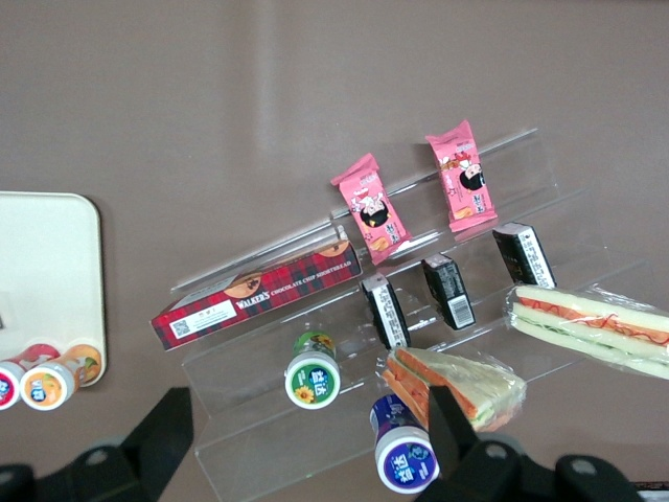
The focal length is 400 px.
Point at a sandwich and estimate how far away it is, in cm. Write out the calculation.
Pixel: (628, 337)
Edge pixels: (586, 353), (601, 300)
Size in the image = sqrt((601 - 586)^2 + (353 - 300)^2) = 55 px
Physical size: about 5.0 cm
Depth = focal length * physical size / size in the image = 400 * 5.0 / 55 = 36.4 cm
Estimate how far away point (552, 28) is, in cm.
52.1
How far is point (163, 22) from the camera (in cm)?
50.6
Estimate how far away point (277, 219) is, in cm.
54.4
